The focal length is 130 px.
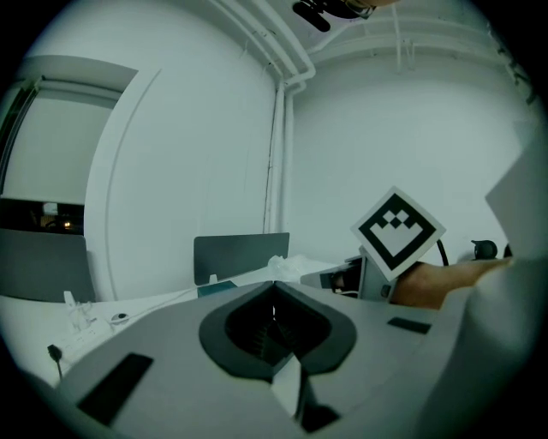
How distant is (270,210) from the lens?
3.416 ft

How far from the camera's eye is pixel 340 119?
3.451ft

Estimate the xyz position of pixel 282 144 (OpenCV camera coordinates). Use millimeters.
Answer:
(70, -755, 1204)

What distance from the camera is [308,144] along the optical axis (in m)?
1.22

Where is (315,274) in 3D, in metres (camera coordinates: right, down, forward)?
(0.054, 0.075, 0.161)

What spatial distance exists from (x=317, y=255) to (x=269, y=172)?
33.92 inches

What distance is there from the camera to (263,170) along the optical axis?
1.04m

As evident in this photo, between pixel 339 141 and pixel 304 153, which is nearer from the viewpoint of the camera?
pixel 339 141

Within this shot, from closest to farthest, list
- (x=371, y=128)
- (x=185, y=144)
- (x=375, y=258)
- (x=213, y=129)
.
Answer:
(x=375, y=258), (x=185, y=144), (x=213, y=129), (x=371, y=128)

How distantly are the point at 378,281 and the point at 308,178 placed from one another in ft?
4.04

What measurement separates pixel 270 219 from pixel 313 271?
1.723 ft

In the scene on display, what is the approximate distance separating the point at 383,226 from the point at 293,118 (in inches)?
66.95

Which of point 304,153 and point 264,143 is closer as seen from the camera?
point 264,143

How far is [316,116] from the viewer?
3.883 feet

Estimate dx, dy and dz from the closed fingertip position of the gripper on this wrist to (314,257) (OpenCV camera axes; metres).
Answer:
(0.363, 0.311, 1.049)

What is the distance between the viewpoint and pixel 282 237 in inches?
41.97

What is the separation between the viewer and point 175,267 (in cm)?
53.2

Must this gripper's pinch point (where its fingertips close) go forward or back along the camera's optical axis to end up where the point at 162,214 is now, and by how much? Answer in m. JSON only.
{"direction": "forward", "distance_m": 0.375}

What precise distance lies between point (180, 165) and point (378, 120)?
164.4 centimetres

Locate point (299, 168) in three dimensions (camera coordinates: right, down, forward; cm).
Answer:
(24.7, -51.8, 126.5)

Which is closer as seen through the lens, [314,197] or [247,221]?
[247,221]

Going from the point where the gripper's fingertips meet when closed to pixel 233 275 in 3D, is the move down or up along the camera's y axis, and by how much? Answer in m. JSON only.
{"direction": "down", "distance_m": 0.277}

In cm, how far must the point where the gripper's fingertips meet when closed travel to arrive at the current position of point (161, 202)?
65.8

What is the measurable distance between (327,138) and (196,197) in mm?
1273

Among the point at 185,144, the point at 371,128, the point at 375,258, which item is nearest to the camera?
the point at 375,258

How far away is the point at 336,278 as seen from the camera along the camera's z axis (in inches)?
5.37

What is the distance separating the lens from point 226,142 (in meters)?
0.74
